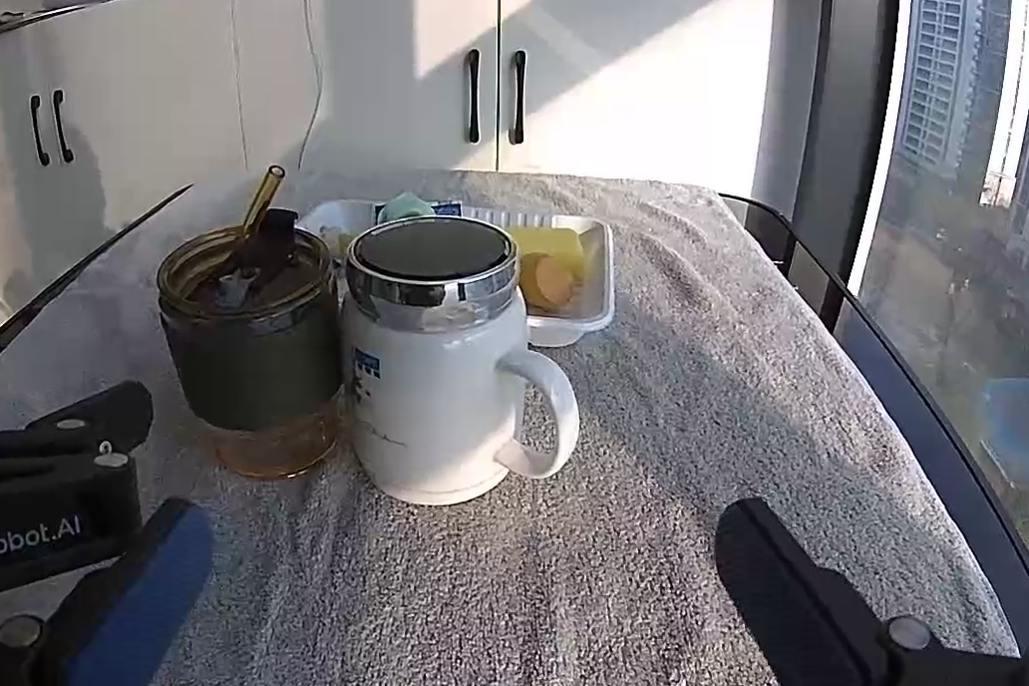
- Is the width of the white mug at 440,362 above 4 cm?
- Yes.
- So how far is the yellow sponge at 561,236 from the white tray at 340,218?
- 21.4 cm.
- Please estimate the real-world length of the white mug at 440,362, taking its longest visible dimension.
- 13.4 cm.
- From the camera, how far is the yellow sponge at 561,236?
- 50.7 cm.
